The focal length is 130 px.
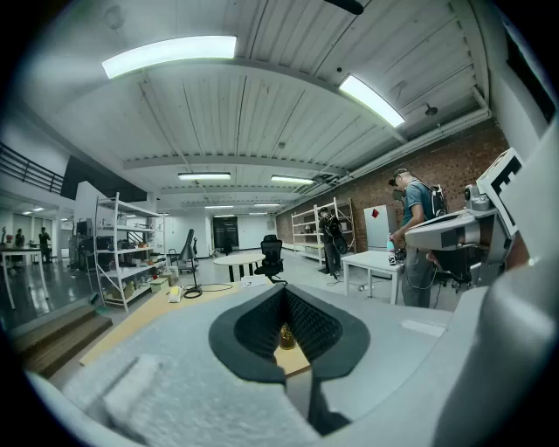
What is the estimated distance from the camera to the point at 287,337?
1.171ft

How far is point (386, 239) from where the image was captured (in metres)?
2.12

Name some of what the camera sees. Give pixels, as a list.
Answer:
- bottle (286, 336)
